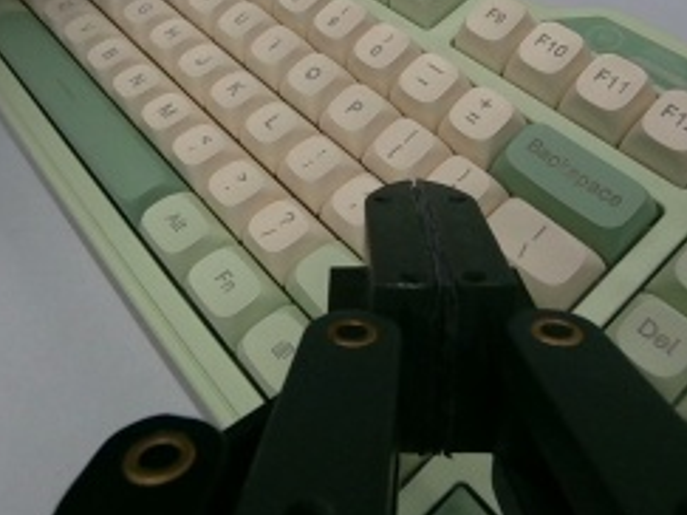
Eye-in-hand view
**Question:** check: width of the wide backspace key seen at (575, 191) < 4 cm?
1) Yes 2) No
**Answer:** 1) Yes

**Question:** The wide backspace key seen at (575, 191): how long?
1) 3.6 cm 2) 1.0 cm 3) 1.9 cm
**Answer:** 1) 3.6 cm

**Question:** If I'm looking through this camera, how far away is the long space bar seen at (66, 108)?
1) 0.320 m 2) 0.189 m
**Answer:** 2) 0.189 m

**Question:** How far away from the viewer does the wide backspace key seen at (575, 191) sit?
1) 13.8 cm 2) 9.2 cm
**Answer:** 1) 13.8 cm

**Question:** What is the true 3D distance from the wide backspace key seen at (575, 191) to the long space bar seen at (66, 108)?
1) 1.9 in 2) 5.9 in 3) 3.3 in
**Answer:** 2) 5.9 in

